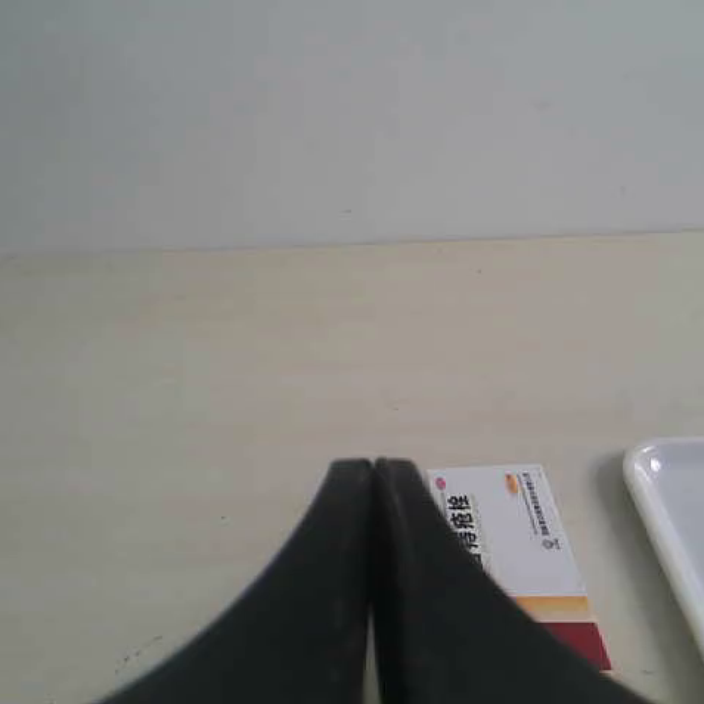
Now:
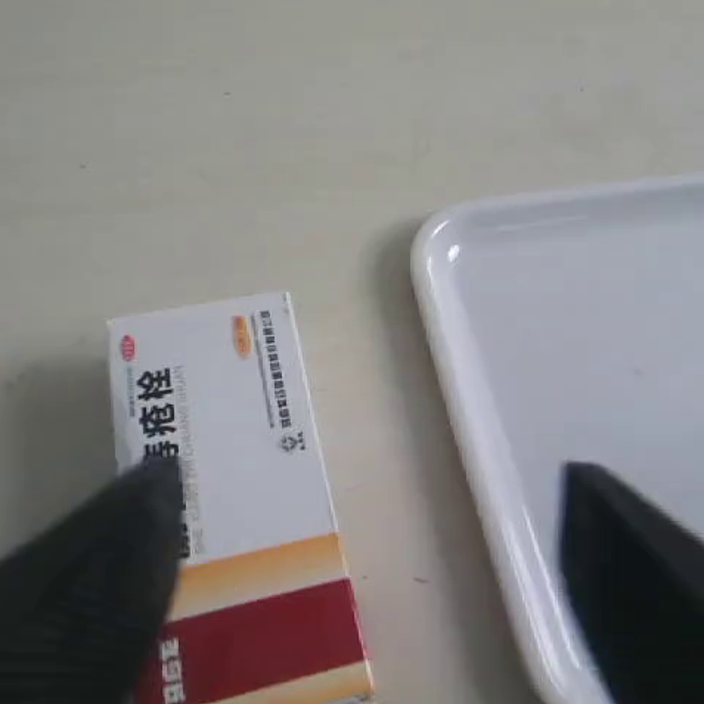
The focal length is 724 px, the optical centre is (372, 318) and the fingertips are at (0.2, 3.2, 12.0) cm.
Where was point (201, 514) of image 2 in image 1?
[494, 571]
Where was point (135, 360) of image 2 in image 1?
[445, 490]
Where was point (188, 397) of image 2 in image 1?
[480, 511]
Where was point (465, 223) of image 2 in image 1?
[663, 450]
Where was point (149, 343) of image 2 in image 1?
[453, 481]
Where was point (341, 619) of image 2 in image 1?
[593, 643]
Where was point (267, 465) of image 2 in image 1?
[535, 554]
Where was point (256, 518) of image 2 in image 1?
[530, 579]
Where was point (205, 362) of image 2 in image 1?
[490, 495]
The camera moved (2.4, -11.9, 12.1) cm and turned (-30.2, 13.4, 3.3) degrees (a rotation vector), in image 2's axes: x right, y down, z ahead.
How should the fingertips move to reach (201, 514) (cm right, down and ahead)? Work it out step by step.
In image 1: (494, 571)
Lens distortion: small
Corrected for the turn = (494, 571) rotated by (30.2, -13.4, -3.3) degrees = (321, 174)
Disparity in y = 174 - 514 = -340 px
Pixels from centre = 174 - 318 = -144 px
Depth = (focal length * move down - pixels from centre * move ahead) / disparity = (724 * (-11.9) - (-144) * 12.1) / (-340) = (-8615.6 - (-1742.4)) / (-340) = -6873.2 / (-340) = 20.2 cm
Right of the camera = (x - centre x) * depth / focal length = (201 - 372) * 20.2 / 724 = -4.8 cm
Down from the camera = (y - centre y) * depth / focal length = (514 - 318) * 20.2 / 724 = 5.5 cm
Offset = (right, down, depth) - fingertips = (-4.8, 5.5, 20.2) - (0.2, 3.2, 12.0) = (-5.0, 2.3, 8.2) cm
Would the fingertips close on that exact spot? no
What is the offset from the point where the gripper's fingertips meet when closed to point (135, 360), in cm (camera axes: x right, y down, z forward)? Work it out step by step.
In image 1: (445, 490)
Lens distortion: small
Corrected for the turn = (445, 490) rotated by (30.2, -13.4, -3.3) degrees = (269, 98)
Disparity in y = 98 - 360 = -262 px
Pixels from centre = 98 - 318 = -220 px
Depth = (focal length * move down - pixels from centre * move ahead) / disparity = (724 * (-11.9) - (-220) * 12.1) / (-262) = (-8615.6 - (-2662)) / (-262) = -5953.6 / (-262) = 22.7 cm
Right of the camera = (x - centre x) * depth / focal length = (135 - 372) * 22.7 / 724 = -7.4 cm
Down from the camera = (y - centre y) * depth / focal length = (360 - 318) * 22.7 / 724 = 1.3 cm
Offset = (right, down, depth) - fingertips = (-7.4, 1.3, 22.7) - (0.2, 3.2, 12.0) = (-7.6, -1.9, 10.7) cm
Would the fingertips close on that exact spot? no
